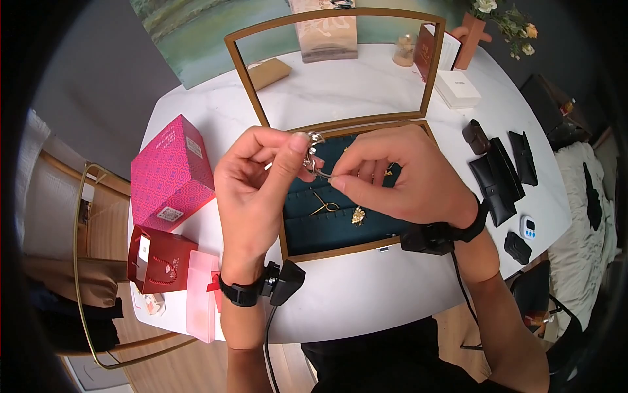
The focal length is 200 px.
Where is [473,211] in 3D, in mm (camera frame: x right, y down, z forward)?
(143, 9, 153)

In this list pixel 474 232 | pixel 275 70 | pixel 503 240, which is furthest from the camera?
pixel 275 70

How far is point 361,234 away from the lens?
1.192ft

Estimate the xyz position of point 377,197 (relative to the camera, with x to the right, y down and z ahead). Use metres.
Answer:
(0.043, -0.004, 0.156)

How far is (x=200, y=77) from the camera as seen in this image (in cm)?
53.1

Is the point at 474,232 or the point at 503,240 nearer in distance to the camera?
the point at 474,232

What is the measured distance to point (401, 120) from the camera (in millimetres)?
397

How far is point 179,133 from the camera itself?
356 mm

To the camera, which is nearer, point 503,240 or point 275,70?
point 503,240

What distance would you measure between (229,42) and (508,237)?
0.683 metres

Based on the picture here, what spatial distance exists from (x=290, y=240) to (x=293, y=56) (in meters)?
0.578

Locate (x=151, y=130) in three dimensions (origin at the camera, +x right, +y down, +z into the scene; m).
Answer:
(-0.679, -0.285, 0.534)

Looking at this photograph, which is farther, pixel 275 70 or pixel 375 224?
pixel 275 70

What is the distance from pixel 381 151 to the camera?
146 mm

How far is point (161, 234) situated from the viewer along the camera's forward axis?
1.265ft

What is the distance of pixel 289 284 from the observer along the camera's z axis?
0.215 meters

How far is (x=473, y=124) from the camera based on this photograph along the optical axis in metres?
0.364

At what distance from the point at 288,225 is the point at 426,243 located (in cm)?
25.1

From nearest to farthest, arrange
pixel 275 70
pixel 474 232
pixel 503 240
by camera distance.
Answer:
pixel 474 232 < pixel 503 240 < pixel 275 70

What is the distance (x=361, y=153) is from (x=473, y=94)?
507mm

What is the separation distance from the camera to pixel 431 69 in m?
0.283

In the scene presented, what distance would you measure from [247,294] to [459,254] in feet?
0.963

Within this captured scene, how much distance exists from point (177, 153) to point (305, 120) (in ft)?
1.008
